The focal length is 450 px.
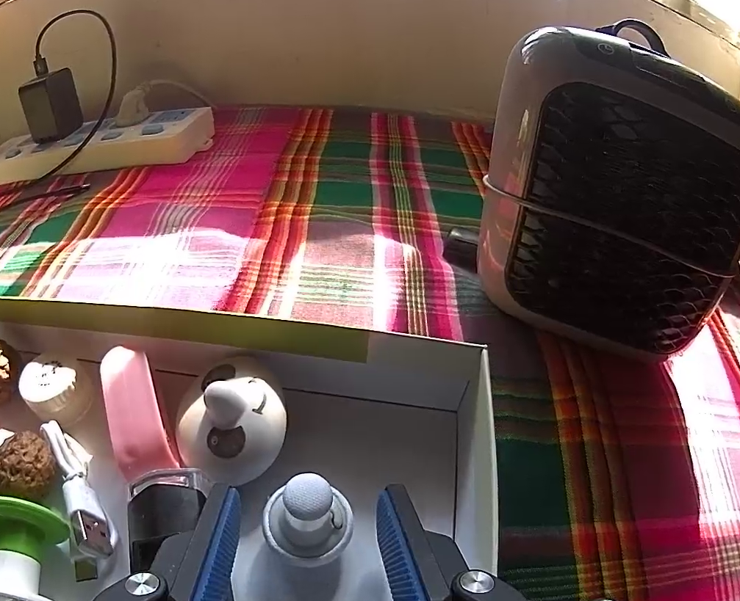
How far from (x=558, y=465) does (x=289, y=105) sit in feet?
1.347

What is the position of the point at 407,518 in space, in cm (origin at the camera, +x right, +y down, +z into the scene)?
(1.0, 4.8, 9.3)

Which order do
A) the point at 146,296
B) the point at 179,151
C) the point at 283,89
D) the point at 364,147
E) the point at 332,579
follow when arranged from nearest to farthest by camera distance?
the point at 332,579
the point at 146,296
the point at 179,151
the point at 364,147
the point at 283,89

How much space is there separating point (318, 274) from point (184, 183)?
0.144 m

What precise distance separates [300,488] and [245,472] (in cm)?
2.7

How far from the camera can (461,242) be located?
239mm

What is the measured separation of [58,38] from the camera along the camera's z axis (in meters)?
0.352

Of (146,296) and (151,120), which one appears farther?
(151,120)

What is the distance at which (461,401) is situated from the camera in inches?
6.11

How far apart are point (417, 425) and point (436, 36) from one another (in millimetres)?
381

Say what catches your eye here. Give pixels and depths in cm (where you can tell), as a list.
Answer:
- plaid tablecloth (307, 235): 24.4 cm
- black grille (623, 200): 14.6 cm
- white round toy (231, 431): 12.6 cm
- shallow box (476, 420): 13.2 cm
- USB cable (80, 486)
- white power strip (94, 144): 31.0 cm

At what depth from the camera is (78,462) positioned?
0.123m

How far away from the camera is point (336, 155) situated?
1.107 feet

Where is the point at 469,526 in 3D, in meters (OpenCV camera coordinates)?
(0.030, 0.061, 0.112)

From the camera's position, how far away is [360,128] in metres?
0.390

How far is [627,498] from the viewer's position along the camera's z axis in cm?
14.0

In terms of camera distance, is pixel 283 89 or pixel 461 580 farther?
pixel 283 89

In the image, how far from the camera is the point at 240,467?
121 mm
